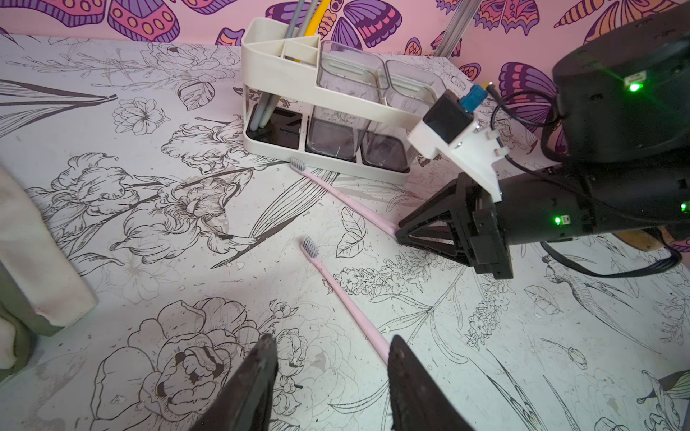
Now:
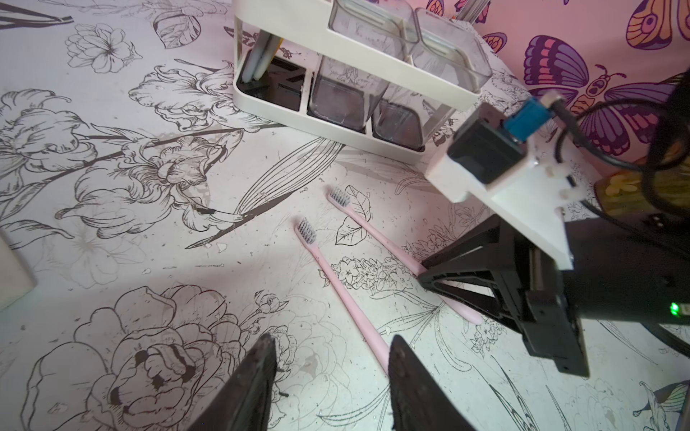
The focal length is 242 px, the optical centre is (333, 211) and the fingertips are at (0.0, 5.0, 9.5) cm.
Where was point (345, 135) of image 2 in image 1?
[339, 164]
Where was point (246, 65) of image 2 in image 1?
[253, 117]
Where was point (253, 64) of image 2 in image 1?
[259, 115]
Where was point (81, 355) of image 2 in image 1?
[133, 357]
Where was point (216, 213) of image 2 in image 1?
[234, 238]
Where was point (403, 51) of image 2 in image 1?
[378, 96]
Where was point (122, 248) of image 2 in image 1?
[161, 270]
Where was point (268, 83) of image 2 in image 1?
[271, 129]
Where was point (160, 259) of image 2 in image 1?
[191, 277]
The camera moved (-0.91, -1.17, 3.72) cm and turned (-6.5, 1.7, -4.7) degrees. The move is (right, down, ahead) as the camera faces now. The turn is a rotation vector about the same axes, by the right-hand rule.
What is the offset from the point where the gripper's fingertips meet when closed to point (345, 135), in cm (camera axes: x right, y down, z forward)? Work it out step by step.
Match in image 1: (339, 164)
Lens distortion: small
Corrected for the turn = (339, 164) rotated by (6.5, -1.7, 4.7) degrees = (337, 135)
Disparity in x = 337 - 345 = -8 px, too small to triangulate
Depth ≈ 26.4 cm
Right of the camera ≈ 1.3 cm
Down from the camera ≈ -7.8 cm
Offset = (right, down, depth) - fingertips = (1.3, -7.8, 26.4) - (0.0, 5.0, 9.5) = (1.3, -12.8, 16.9) cm
Between the fingers? no
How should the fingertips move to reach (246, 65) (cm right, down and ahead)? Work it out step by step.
Match in image 1: (253, 117)
Lens distortion: small, but non-square pixels can throw off triangulation
Depth ≈ 24.0 cm
Right of the camera ≈ -8.6 cm
Down from the camera ≈ -13.5 cm
Offset = (right, down, depth) - fingertips = (-8.6, -13.5, 24.0) - (0.0, 5.0, 9.5) = (-8.6, -18.5, 14.5) cm
Between the fingers? no
